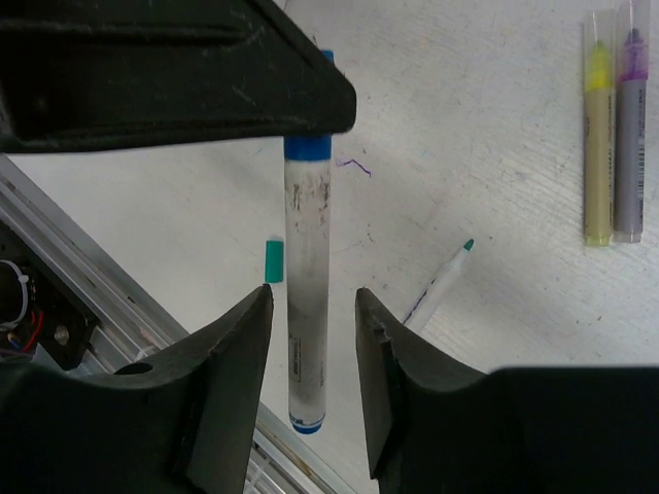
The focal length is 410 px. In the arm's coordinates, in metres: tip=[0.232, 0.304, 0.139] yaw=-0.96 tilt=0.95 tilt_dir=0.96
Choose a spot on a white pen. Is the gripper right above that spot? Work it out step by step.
White pen: at (449, 273)
Spot straight below the gripper: (312, 297)
Error right in the image ~ 0.030 m
Error up in the image ~ 0.003 m
Image right, in the arm's axes = (cos(yaw), sin(yaw)) = (cos(-0.96), sin(-0.96)) = (0.574, -0.819)
Image up, in the arm's axes = (-sin(yaw), cos(yaw)) = (0.819, 0.574)
Move = error right * image right + error up * image up = 0.030 * (0.574, -0.819) + 0.003 * (0.819, 0.574) = (0.020, -0.023) m
Goal = tip + move = (0.232, 0.304) + (0.020, -0.023) = (0.252, 0.281) m
Distance to move = sqrt(0.020**2 + (-0.023)**2) = 0.030 m
Lined up (within 0.02 m)? 0.030 >= 0.02, so no
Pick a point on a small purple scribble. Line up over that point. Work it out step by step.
Small purple scribble: at (351, 162)
Spot straight below the gripper: (312, 297)
Error right in the image ~ -0.034 m, after correcting for the viewing angle (in raw pixels, the point is right of the landing spot)
Error up in the image ~ 0.075 m
Image right, in the arm's axes = (cos(yaw), sin(yaw)) = (cos(-0.96), sin(-0.96)) = (0.574, -0.819)
Image up, in the arm's axes = (-sin(yaw), cos(yaw)) = (0.819, 0.574)
Move = error right * image right + error up * image up = -0.034 * (0.574, -0.819) + 0.075 * (0.819, 0.574) = (0.042, 0.071) m
Goal = tip + move = (0.232, 0.304) + (0.042, 0.071) = (0.274, 0.375) m
Distance to move = sqrt(0.042**2 + 0.071**2) = 0.082 m
Lined up before moving (within 0.02 m)? 0.082 >= 0.02, so no
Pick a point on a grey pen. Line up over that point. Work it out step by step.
Grey pen: at (628, 154)
Spot straight below the gripper: (312, 297)
Error right in the image ~ 0.118 m
Error up in the image ~ 0.066 m
Image right, in the arm's axes = (cos(yaw), sin(yaw)) = (cos(-0.96), sin(-0.96)) = (0.574, -0.819)
Image up, in the arm's axes = (-sin(yaw), cos(yaw)) = (0.819, 0.574)
Move = error right * image right + error up * image up = 0.118 * (0.574, -0.819) + 0.066 * (0.819, 0.574) = (0.122, -0.059) m
Goal = tip + move = (0.232, 0.304) + (0.122, -0.059) = (0.354, 0.245) m
Distance to move = sqrt(0.122**2 + (-0.059)**2) = 0.136 m
Lined up before moving (within 0.02 m)? 0.136 >= 0.02, so no
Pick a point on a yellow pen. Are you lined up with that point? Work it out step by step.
Yellow pen: at (598, 28)
Spot straight below the gripper: (312, 297)
Error right in the image ~ 0.105 m
Error up in the image ~ 0.134 m
Image right, in the arm's axes = (cos(yaw), sin(yaw)) = (cos(-0.96), sin(-0.96)) = (0.574, -0.819)
Image up, in the arm's axes = (-sin(yaw), cos(yaw)) = (0.819, 0.574)
Move = error right * image right + error up * image up = 0.105 * (0.574, -0.819) + 0.134 * (0.819, 0.574) = (0.170, -0.009) m
Goal = tip + move = (0.232, 0.304) + (0.170, -0.009) = (0.402, 0.295) m
Distance to move = sqrt(0.170**2 + (-0.009)**2) = 0.170 m
Lined up (within 0.02 m)? 0.170 >= 0.02, so no
